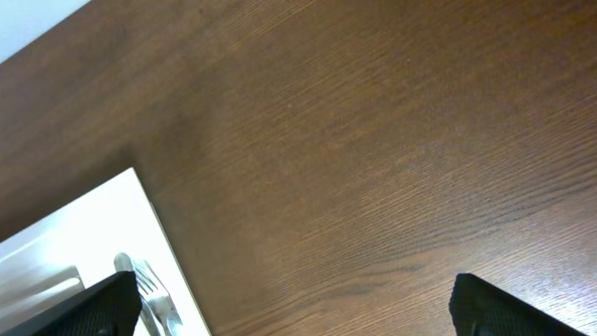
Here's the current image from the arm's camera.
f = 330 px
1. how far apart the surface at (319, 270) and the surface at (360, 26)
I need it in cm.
approx 24.0 cm
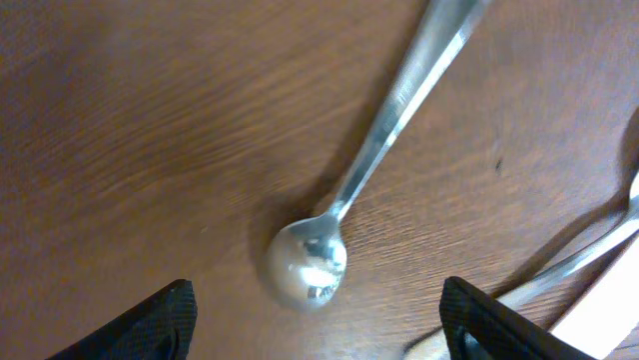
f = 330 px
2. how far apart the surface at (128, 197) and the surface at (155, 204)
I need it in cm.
approx 1.9 cm
